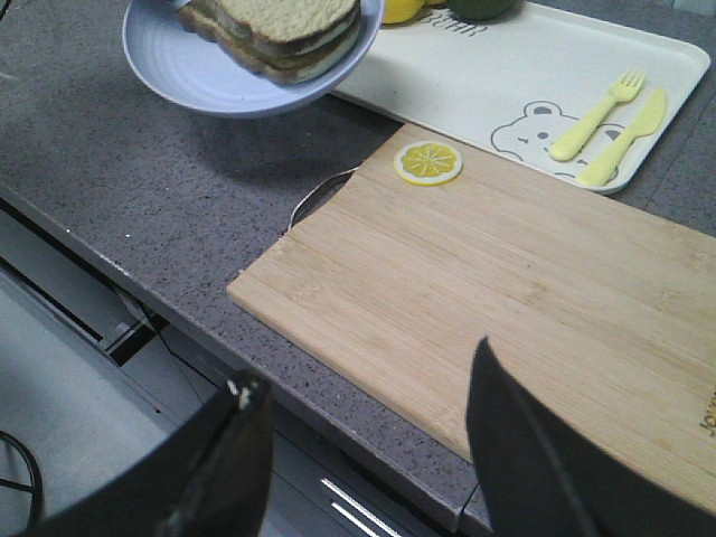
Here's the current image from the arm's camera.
find the forward offset of the yellow lemon near (423, 162) from the fingertips along the approach axis
Answer in a sentence.
The approach-axis offset between the TCP and the yellow lemon near (423, 162) is 37.3cm.
The sandwich near (289, 41) on the left side of the tool?
yes
Which direction, up or down in its own view, must the hand go to point right at the sandwich near (289, 41)? Answer in a sentence.
Judging by the wrist camera, the tool tip reaches alignment with the sandwich near (289, 41) by moving up.
Work out how far left or right the yellow lemon near (423, 162) is from the claw. Answer in a sentence.
Relative to the jaws, the side-to-side position of the yellow lemon near (423, 162) is 5.3cm to the right.
Give me the depth of the sandwich near (289, 41). Answer in a sentence.
In this image, the depth of the sandwich near (289, 41) is roughly 43.9cm.
